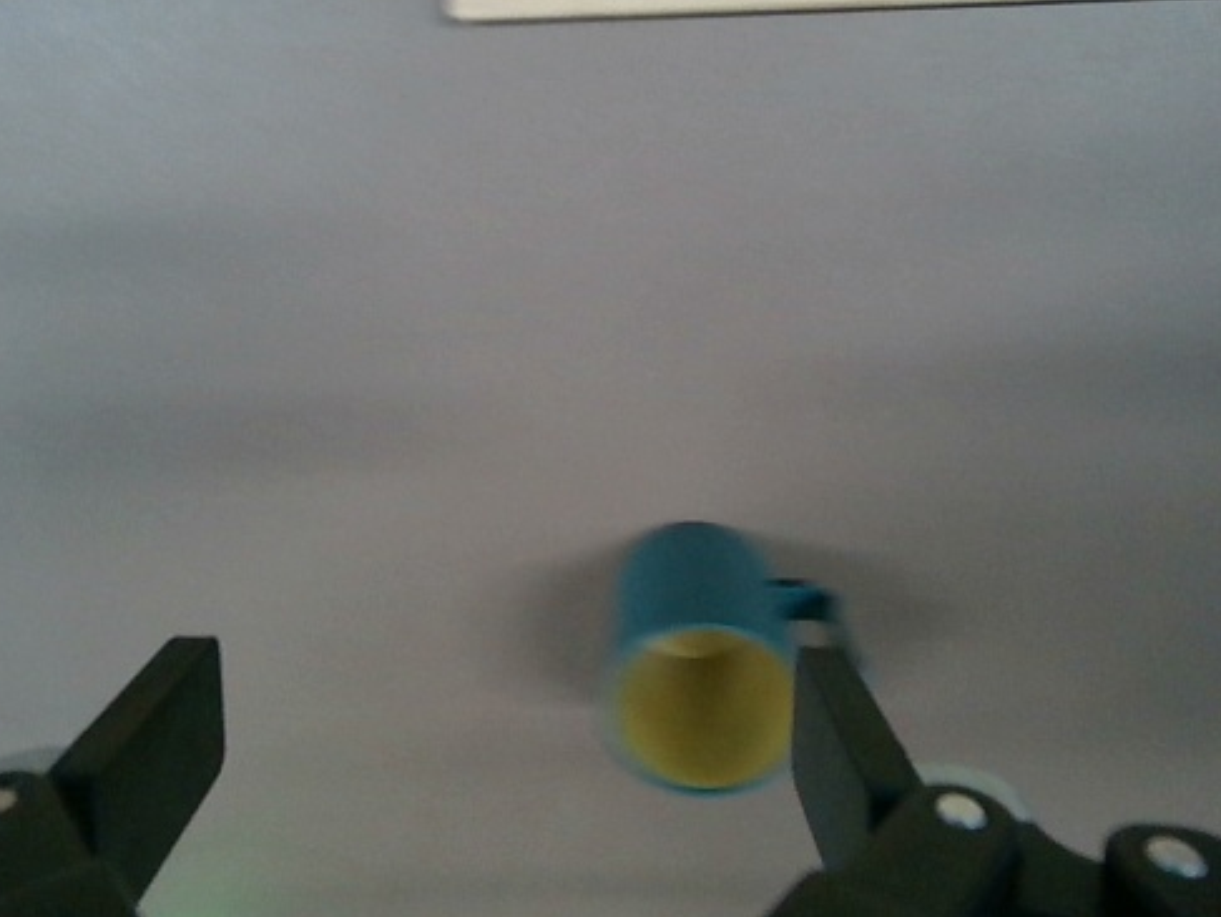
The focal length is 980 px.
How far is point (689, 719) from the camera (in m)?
0.438
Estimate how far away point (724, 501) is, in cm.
47.1
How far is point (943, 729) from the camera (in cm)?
49.4
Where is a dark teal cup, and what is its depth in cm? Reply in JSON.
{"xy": [702, 651], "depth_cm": 48.1}
